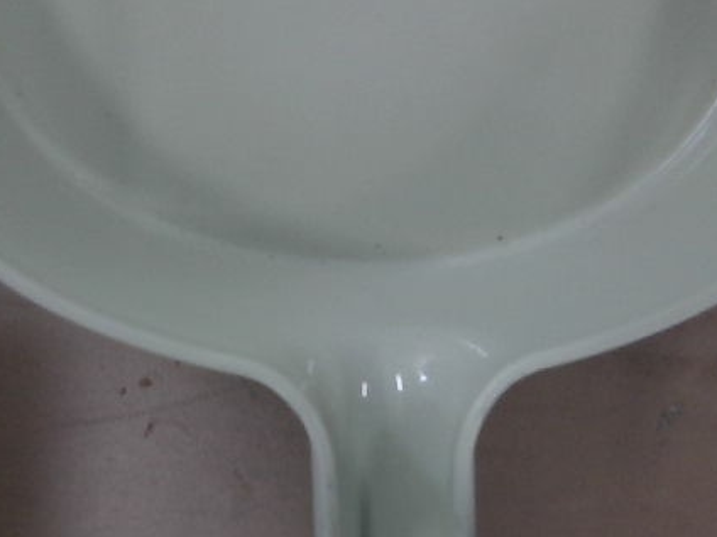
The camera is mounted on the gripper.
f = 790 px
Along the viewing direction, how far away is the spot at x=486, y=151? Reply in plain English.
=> 20.3 cm.
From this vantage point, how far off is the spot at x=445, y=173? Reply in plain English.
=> Somewhere near 20.3 cm.
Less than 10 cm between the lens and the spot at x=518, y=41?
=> no
